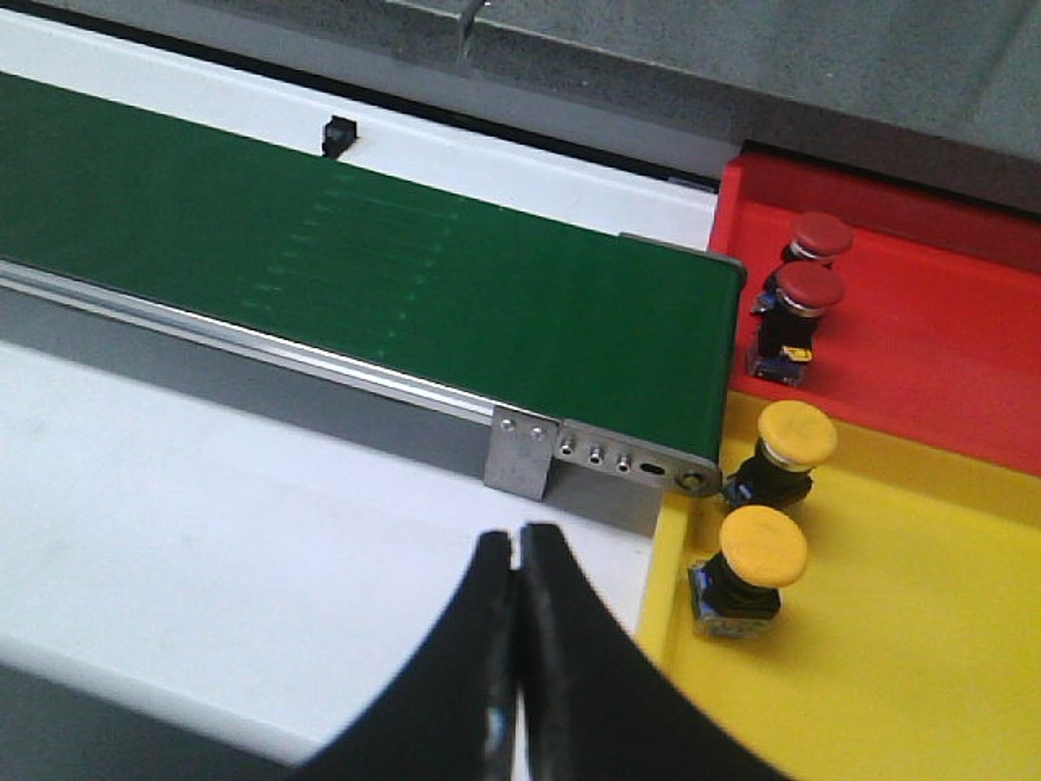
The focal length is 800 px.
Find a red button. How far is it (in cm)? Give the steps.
Pixel: (807, 283)
Opposite edges: (778, 274), (841, 295)
Span in the image = sqrt((841 - 778)**2 + (295 - 274)**2) = 66 px
Actual span ~ 3.6 cm
Distance from the camera = focal length * actual span / span in the image = 800 * 3.6 / 66 = 43.6 cm
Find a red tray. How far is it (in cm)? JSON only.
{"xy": [927, 353], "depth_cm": 54.1}
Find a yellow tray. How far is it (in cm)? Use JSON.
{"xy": [895, 667], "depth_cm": 39.2}
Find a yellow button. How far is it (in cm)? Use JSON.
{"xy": [760, 541], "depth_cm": 34.5}
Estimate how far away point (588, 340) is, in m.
0.42
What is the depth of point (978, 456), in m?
0.44
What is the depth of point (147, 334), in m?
0.48
